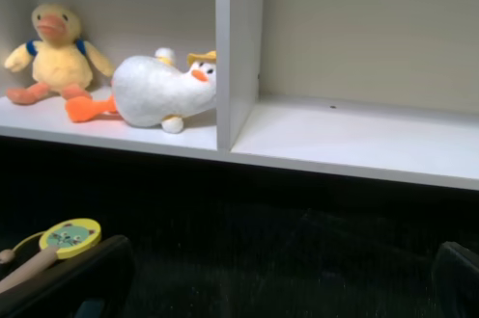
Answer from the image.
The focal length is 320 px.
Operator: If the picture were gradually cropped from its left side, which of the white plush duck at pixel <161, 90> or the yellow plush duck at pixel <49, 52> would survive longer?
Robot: the white plush duck
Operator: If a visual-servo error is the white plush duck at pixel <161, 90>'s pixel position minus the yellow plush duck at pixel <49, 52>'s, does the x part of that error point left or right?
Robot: right
